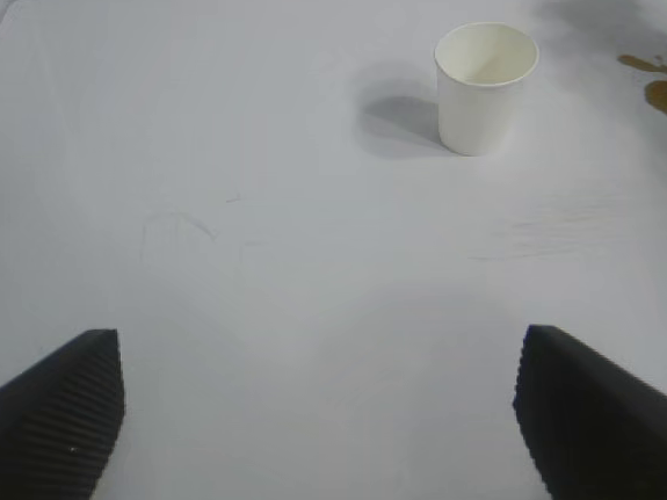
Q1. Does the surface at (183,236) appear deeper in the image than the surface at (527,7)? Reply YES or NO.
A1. NO.

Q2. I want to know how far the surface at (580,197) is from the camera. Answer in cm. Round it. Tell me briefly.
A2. Depth: 45 centimetres.

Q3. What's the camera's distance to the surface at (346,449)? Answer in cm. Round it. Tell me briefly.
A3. 35 centimetres.

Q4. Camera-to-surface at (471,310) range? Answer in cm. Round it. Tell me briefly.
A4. Looks like 40 centimetres.

